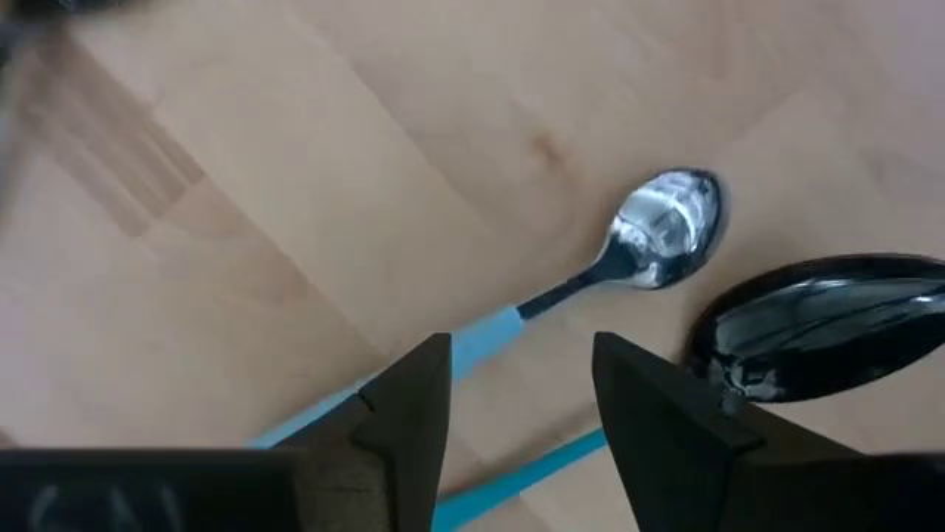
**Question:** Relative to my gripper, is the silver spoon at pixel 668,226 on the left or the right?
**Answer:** right

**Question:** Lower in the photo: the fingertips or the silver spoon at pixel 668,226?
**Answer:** the fingertips

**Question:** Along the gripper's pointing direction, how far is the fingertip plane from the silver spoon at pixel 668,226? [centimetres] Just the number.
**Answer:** 2.4

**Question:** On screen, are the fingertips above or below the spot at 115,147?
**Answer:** below

